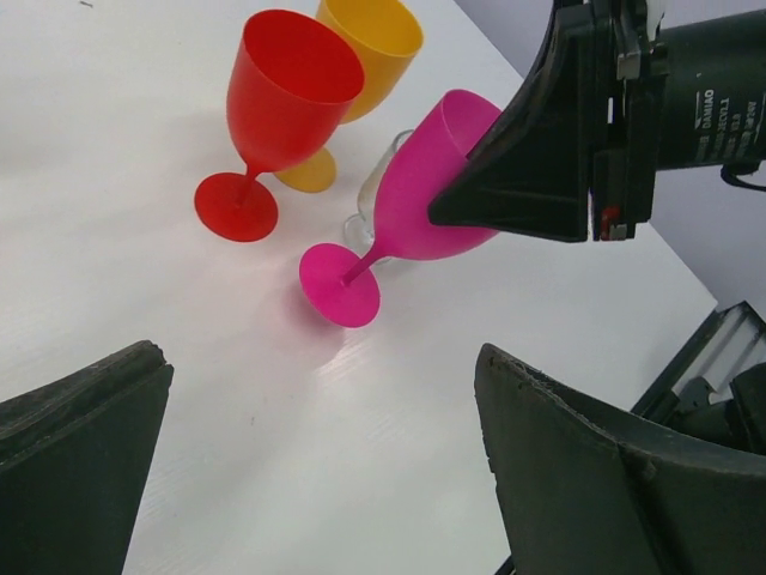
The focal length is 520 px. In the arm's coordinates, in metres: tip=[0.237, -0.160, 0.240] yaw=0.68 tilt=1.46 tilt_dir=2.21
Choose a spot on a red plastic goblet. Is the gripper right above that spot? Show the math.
Red plastic goblet: at (297, 71)
Going straight down, the gripper lands at: (189, 498)
Offset right in the image: about 0.012 m
Offset up in the image: about 0.267 m
Image right, in the arm's axes = (cos(yaw), sin(yaw)) = (cos(0.68), sin(0.68)) = (0.778, 0.629)
Image up, in the arm's axes = (-sin(yaw), cos(yaw)) = (-0.629, 0.778)
Move = offset right * image right + offset up * image up = 0.012 * (0.778, 0.629) + 0.267 * (-0.629, 0.778) = (-0.159, 0.215) m
New position = tip + move = (0.237, -0.160) + (-0.159, 0.215) = (0.078, 0.055) m
Length of the move = sqrt((-0.159)^2 + 0.215^2) = 0.267 m
Lined up (within 0.02 m)? 0.267 >= 0.02, so no
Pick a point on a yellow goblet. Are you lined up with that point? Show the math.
Yellow goblet: at (375, 24)
Going straight down, the gripper lands at: (189, 498)
Offset right in the image: about 0.071 m
Offset up in the image: about 0.347 m
Image right, in the arm's axes = (cos(yaw), sin(yaw)) = (cos(0.68), sin(0.68)) = (0.778, 0.629)
Image up, in the arm's axes = (-sin(yaw), cos(yaw)) = (-0.629, 0.778)
Move = offset right * image right + offset up * image up = 0.071 * (0.778, 0.629) + 0.347 * (-0.629, 0.778) = (-0.163, 0.315) m
New position = tip + move = (0.237, -0.160) + (-0.163, 0.315) = (0.074, 0.155) m
Length of the move = sqrt((-0.163)^2 + 0.315^2) = 0.355 m
Lined up (within 0.02 m)? 0.355 >= 0.02, so no
